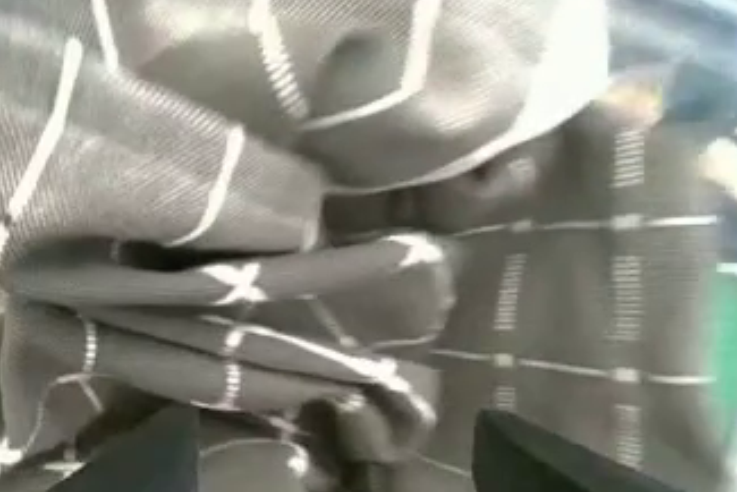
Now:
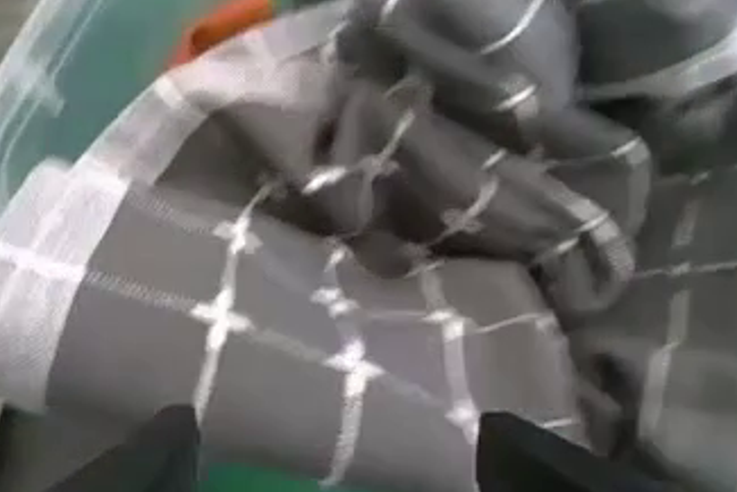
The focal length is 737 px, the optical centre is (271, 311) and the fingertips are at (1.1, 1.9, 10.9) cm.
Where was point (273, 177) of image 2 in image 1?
out of view
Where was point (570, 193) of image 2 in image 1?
[342, 355]
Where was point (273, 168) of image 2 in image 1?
out of view
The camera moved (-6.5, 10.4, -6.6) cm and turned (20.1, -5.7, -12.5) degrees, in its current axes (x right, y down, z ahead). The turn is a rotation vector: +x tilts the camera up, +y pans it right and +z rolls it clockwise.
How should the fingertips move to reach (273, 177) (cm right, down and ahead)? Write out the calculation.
Same point in image 1: out of view, so can't triangulate
Depth by eye: about 20.3 cm
Right of the camera = (x - centre x) * depth / focal length = (273 - 271) * 20.3 / 737 = 0.1 cm
Down from the camera = (y - centre y) * depth / focal length = (177 - 311) * 20.3 / 737 = -3.7 cm
From the fingertips = (right, down, depth) - fingertips = (0.1, -3.7, 20.3) - (1.1, 1.9, 10.9) = (-1.0, -5.6, 9.4) cm
Between the fingers? no
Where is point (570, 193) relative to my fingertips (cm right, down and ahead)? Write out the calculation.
Same point in image 1: (342, 355)
Lens distortion: small
Without the rotation = (342, 355) rotated by (-20.1, 5.7, 12.5) degrees = (384, 658)
Shift in y = 658 - 193 = 465 px
Pixels from centre = 658 - 311 = 347 px
Depth = (focal length * move down - pixels from centre * move ahead) / shift = (737 * 10.4 - 347 * (-6.6)) / 465 = (7664.8 - (-2290.2)) / 465 = 9955 / 465 = 21.4 cm
Right of the camera = (x - centre x) * depth / focal length = (570 - 271) * 21.4 / 737 = 8.7 cm
Down from the camera = (y - centre y) * depth / focal length = (193 - 311) * 21.4 / 737 = -3.4 cm
From the fingertips = (right, down, depth) - fingertips = (8.7, -3.4, 21.4) - (1.1, 1.9, 10.9) = (7.6, -5.3, 10.5) cm
Between the fingers? no
